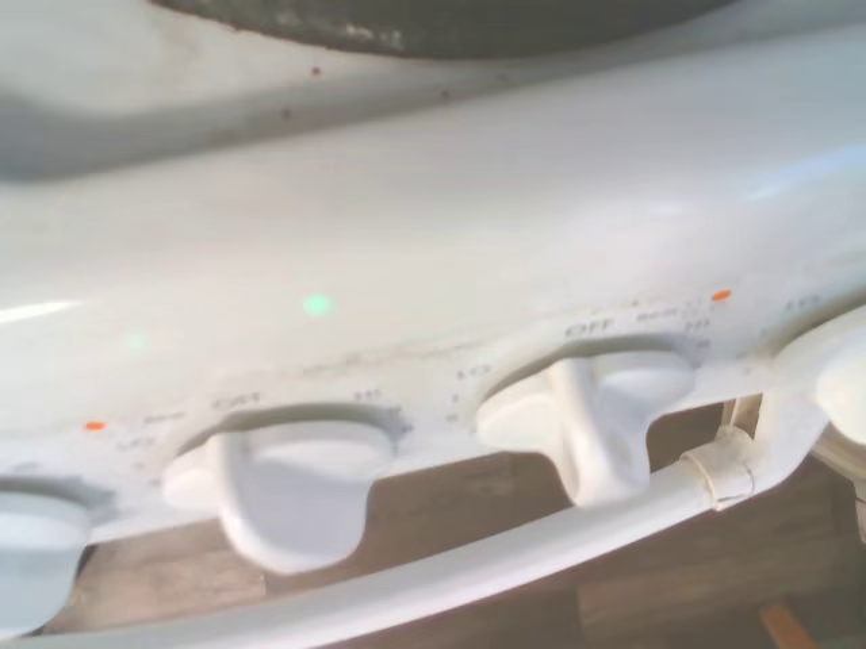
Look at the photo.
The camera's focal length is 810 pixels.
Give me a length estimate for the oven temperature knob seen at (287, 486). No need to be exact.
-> 5 centimeters.
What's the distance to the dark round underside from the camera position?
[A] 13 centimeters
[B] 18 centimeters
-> A
